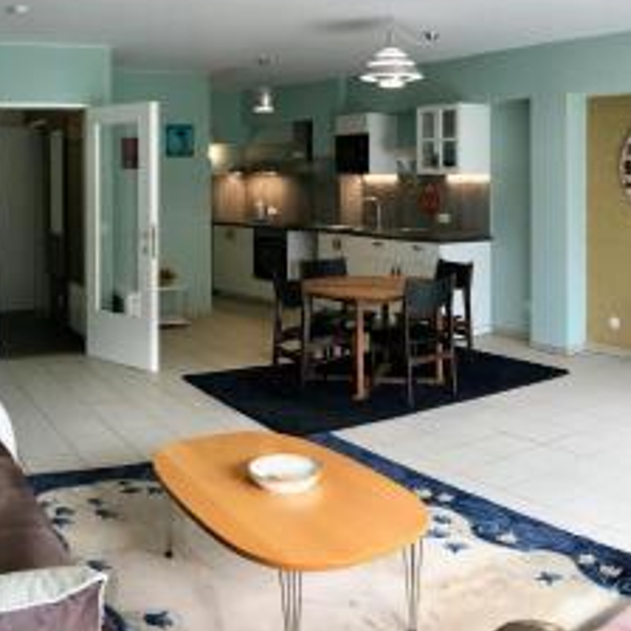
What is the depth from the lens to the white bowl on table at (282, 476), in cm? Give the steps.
Opposite edges: (246, 473), (319, 473)
True size parallel to the image plane ≈ 25.3 cm
Apparent size = 319 - 246 = 73 px
Focal length ≈ 950 px
Depth = focal length * true size / apparent size = 950 * 25.3 / 73 = 329.2 cm
